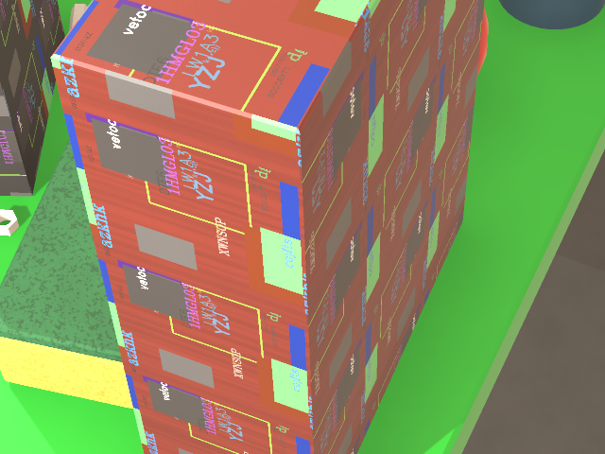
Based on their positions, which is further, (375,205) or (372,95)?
(375,205)

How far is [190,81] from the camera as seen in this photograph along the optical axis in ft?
1.122

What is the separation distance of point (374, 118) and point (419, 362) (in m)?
0.173

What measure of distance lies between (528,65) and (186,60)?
319 millimetres

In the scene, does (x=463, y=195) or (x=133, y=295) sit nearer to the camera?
(x=133, y=295)

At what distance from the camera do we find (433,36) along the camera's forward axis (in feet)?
1.416

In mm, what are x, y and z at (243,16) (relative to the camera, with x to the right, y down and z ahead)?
(-15, -52, 355)

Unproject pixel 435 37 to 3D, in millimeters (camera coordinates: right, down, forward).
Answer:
(40, -57, 434)

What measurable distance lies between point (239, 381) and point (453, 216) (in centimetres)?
15.4

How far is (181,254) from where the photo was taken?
394 millimetres

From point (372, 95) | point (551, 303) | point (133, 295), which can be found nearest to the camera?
point (372, 95)

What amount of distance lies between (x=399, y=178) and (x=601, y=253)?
1.031 metres

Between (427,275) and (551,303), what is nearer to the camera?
(427,275)

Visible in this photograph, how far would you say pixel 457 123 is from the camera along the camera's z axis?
509 millimetres

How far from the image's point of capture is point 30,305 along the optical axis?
0.519 meters

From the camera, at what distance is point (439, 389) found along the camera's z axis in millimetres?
538

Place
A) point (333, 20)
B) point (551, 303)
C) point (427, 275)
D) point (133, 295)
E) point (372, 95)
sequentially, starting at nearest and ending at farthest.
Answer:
1. point (333, 20)
2. point (372, 95)
3. point (133, 295)
4. point (427, 275)
5. point (551, 303)

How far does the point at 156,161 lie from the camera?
36.5 cm

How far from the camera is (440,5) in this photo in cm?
42.7

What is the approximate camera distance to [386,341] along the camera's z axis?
0.509 m

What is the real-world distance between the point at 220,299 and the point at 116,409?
0.487ft

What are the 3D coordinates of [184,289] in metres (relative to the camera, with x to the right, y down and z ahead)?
(-0.033, 0.018, 0.408)

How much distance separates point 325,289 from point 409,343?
0.510ft
